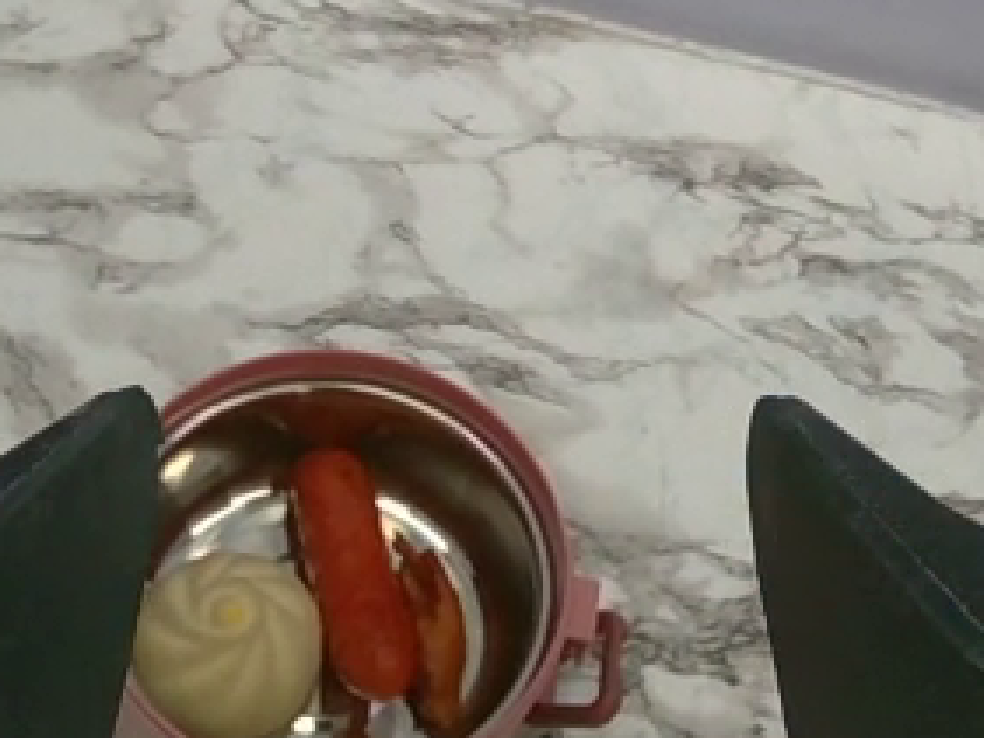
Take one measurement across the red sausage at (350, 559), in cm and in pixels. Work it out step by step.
Actual size ~ 8.6 cm
Edges: (323, 449), (385, 697)
Apparent size = sqrt((385 - 323)**2 + (697 - 449)**2) = 256 px
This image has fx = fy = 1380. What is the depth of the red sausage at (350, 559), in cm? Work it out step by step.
Distance = focal length * actual size / apparent size = 1380 * 8.6 / 256 = 46.4 cm
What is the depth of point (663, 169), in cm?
63.3
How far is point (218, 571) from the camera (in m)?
0.43
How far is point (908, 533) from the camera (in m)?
0.10
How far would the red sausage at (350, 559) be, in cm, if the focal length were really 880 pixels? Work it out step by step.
Distance = focal length * actual size / apparent size = 880 * 8.6 / 256 = 29.6 cm
